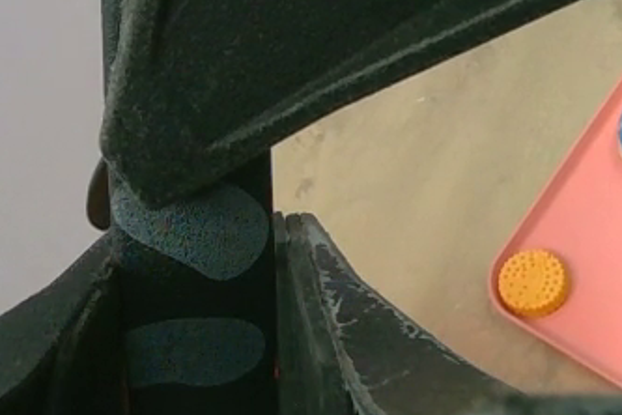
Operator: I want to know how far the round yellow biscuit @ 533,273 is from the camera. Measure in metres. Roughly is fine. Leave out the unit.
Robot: 0.56
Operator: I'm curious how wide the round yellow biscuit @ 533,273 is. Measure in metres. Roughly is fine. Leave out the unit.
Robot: 0.05
